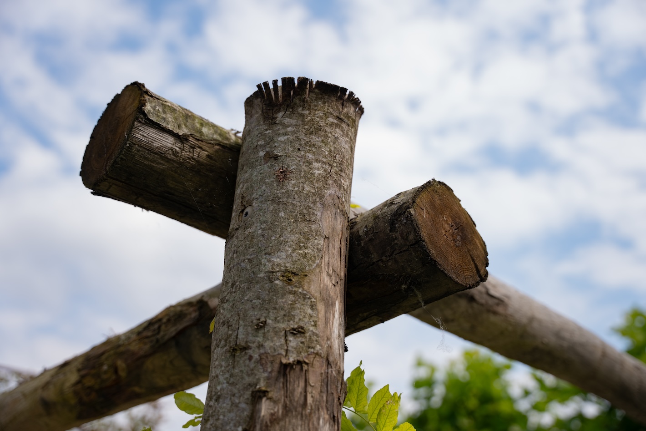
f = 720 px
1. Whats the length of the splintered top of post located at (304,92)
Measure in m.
0.115
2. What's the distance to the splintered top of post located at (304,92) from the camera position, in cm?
77.1
